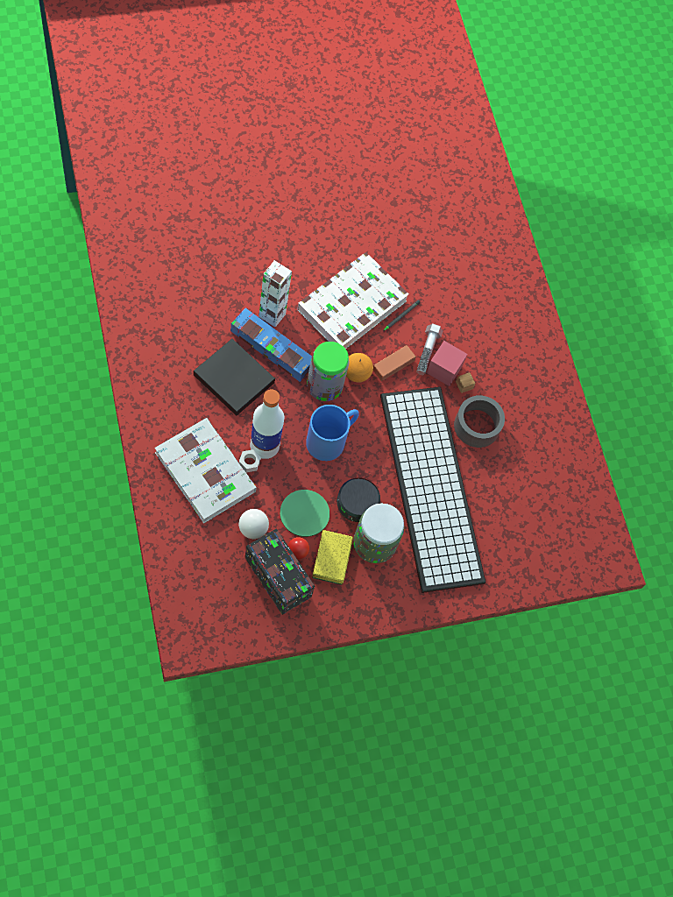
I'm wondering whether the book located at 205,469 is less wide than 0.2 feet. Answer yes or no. no
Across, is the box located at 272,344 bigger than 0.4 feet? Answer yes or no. no
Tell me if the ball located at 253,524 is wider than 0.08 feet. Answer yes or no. yes
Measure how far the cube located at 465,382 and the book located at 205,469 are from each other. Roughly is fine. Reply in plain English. The real-world distance between the cube located at 465,382 and the book located at 205,469 is approximately 2 feet.
